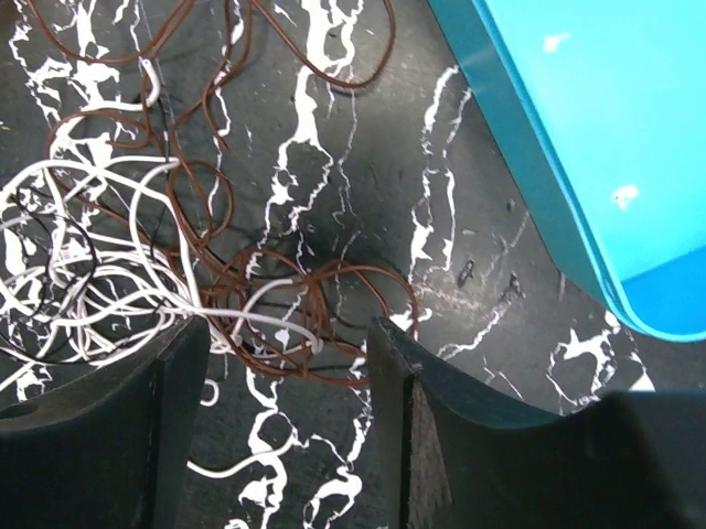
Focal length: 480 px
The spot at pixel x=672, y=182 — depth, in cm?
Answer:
20.1
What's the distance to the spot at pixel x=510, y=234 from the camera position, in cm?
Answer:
21.3
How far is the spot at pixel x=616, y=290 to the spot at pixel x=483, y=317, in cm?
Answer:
7.2
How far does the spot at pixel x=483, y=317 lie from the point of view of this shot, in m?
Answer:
0.224
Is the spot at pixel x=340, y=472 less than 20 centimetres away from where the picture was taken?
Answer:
no
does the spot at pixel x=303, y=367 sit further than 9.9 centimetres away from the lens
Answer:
yes
